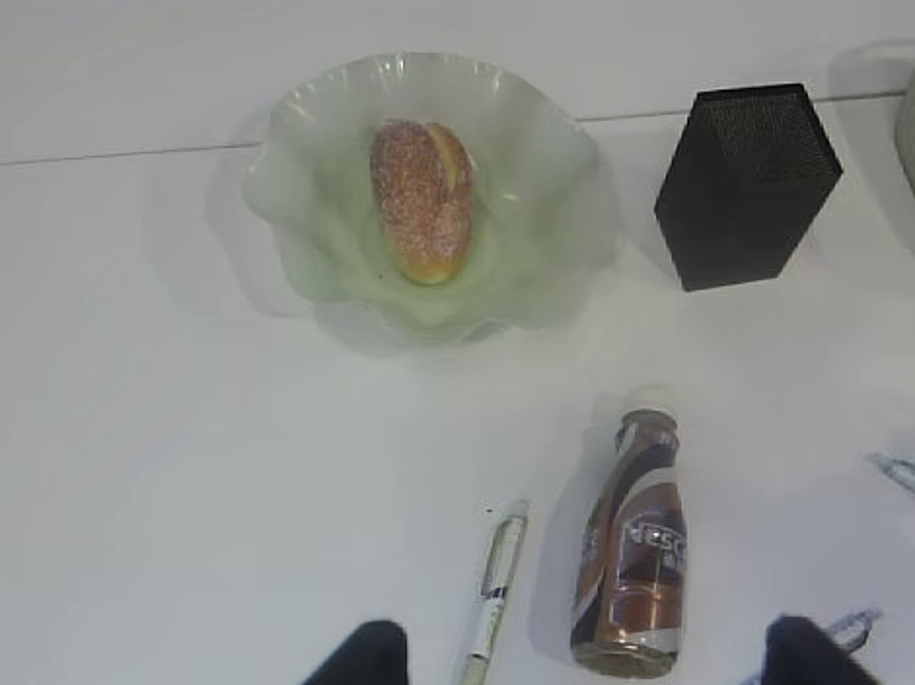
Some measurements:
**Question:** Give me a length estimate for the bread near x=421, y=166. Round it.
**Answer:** 0.10 meters

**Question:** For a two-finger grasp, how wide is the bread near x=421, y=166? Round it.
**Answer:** 0.06 meters

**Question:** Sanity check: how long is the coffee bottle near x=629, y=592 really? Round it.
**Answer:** 0.15 meters

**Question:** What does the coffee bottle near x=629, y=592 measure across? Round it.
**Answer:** 0.05 meters

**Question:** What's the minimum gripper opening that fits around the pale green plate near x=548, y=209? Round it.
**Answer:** 0.22 meters

